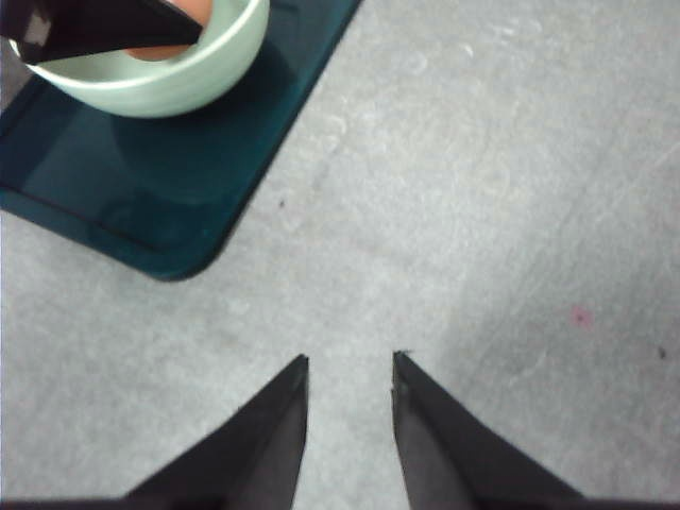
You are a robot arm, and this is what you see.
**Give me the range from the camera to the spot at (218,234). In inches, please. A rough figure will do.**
10 in.

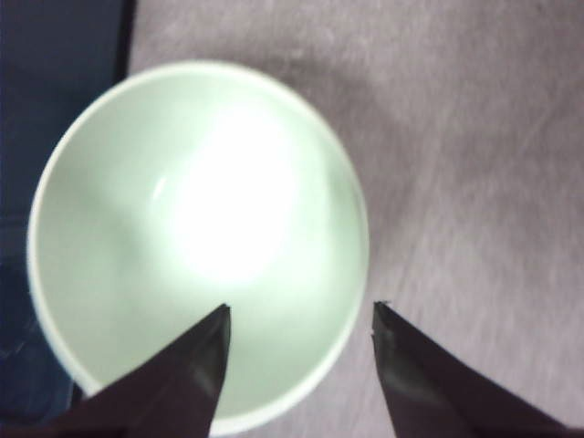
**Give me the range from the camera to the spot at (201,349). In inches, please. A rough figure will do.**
4 in.

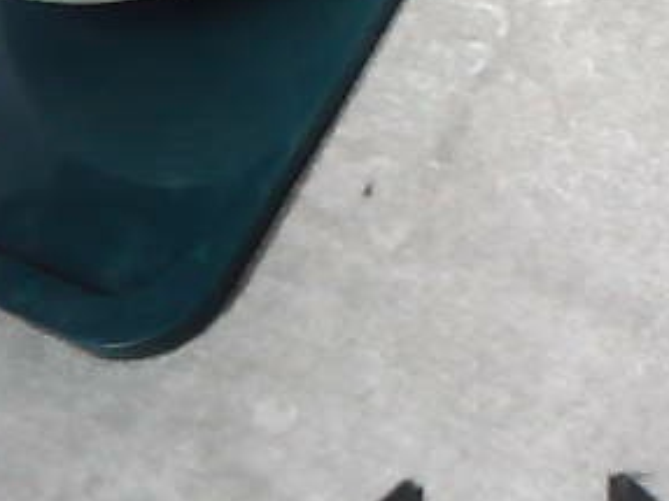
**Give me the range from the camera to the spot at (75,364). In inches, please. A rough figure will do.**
10 in.

